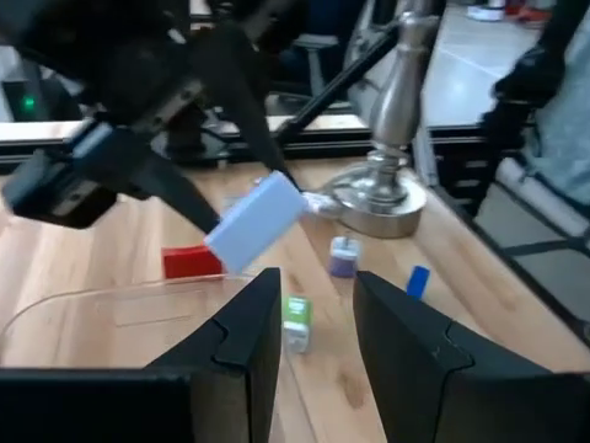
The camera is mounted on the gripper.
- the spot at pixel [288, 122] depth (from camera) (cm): 68.8
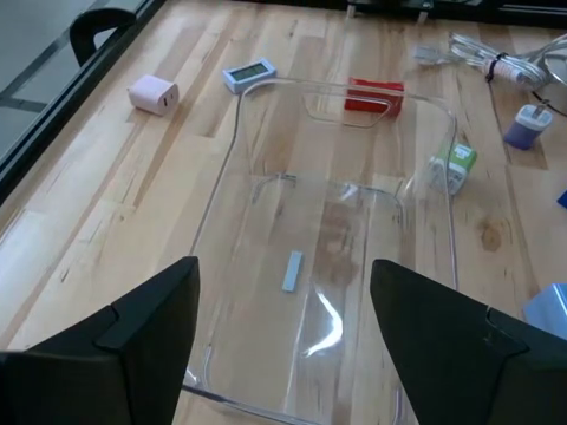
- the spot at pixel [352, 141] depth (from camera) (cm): 44.9
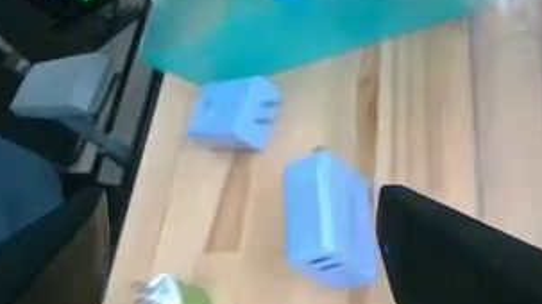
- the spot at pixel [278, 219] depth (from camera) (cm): 36.8
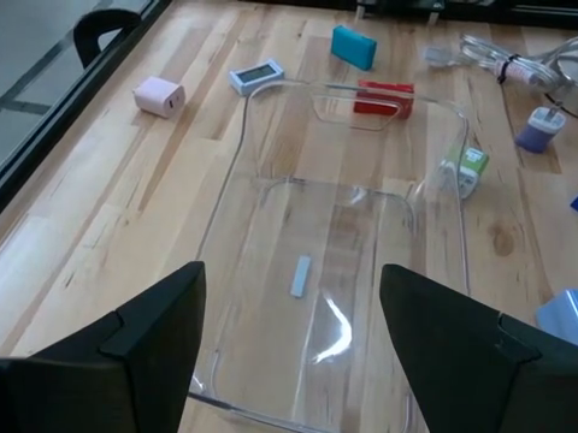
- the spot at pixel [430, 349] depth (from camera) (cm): 8.3
